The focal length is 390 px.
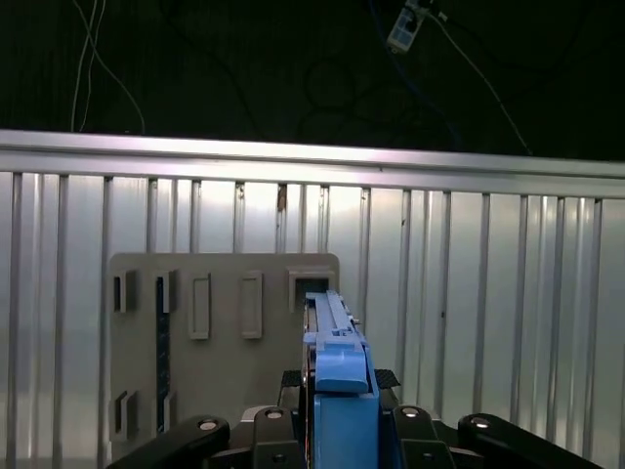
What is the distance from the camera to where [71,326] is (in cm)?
35.2

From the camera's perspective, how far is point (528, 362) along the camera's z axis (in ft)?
1.26

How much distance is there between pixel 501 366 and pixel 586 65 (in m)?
1.35

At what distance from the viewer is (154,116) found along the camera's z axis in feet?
3.85

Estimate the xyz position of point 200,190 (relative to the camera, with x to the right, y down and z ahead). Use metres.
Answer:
(-0.102, -0.045, 0.362)

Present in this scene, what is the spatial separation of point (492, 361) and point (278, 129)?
0.98m

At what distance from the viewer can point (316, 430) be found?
123 mm

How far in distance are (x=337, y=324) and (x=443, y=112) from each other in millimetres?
1227

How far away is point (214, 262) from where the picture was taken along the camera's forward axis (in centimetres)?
35.2

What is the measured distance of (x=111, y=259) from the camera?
34.8cm

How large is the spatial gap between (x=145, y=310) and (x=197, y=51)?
106.4 cm

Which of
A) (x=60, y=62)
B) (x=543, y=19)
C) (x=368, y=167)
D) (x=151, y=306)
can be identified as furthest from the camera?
(x=543, y=19)

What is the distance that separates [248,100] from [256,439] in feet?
3.96

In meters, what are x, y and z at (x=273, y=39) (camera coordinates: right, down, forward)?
(-0.111, -0.615, 1.191)

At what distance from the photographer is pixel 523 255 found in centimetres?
38.4

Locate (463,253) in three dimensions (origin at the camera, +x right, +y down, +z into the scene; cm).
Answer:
(15.1, 1.5, 38.0)

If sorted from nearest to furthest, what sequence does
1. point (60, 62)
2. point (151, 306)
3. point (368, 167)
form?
1. point (151, 306)
2. point (368, 167)
3. point (60, 62)

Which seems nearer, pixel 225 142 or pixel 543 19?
pixel 225 142

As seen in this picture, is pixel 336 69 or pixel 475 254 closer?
pixel 475 254

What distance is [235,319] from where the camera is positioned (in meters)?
0.35

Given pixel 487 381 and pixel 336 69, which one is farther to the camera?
pixel 336 69

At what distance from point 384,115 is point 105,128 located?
33.69 inches

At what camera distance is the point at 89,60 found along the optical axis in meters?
1.16
